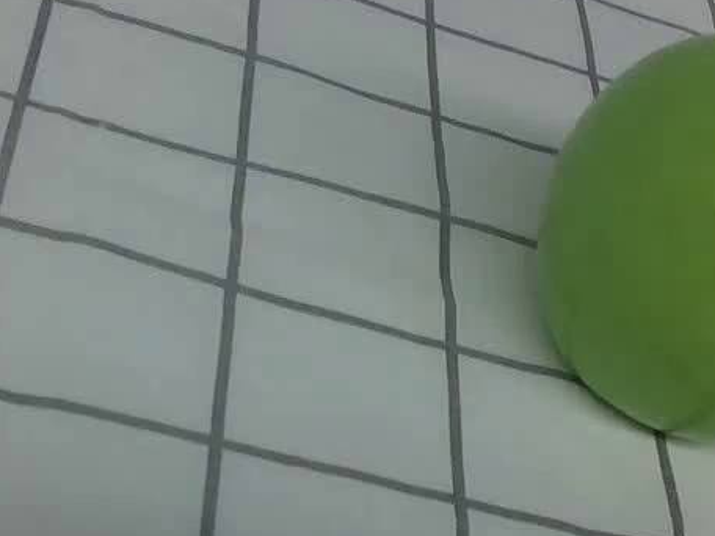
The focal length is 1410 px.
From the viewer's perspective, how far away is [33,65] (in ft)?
0.974

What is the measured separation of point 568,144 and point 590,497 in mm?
69

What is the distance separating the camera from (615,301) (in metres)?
0.267

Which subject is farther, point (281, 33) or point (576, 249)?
point (281, 33)

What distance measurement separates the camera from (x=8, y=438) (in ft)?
0.753

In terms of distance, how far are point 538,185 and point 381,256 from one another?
0.190ft

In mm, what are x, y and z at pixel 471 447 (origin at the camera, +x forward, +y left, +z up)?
(269, -22, -34)

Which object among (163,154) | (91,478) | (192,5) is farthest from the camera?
(192,5)

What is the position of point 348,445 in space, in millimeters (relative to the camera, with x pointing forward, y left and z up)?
(257, 2, -33)

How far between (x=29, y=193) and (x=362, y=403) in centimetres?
7.5

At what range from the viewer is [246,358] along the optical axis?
0.861ft

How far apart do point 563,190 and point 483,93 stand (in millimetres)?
85

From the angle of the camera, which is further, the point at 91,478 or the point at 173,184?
the point at 173,184

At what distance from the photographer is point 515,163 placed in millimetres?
340

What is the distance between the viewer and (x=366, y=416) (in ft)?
0.866

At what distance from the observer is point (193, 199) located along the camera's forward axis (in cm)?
28.8

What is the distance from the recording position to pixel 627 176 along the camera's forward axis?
0.867 ft

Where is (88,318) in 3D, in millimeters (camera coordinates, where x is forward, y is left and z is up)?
(254, 49, -9)

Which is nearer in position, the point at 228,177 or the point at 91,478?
the point at 91,478

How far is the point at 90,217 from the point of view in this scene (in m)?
0.272

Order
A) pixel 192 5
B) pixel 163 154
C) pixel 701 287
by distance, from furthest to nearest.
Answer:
pixel 192 5
pixel 163 154
pixel 701 287

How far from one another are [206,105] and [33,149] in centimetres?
4.5
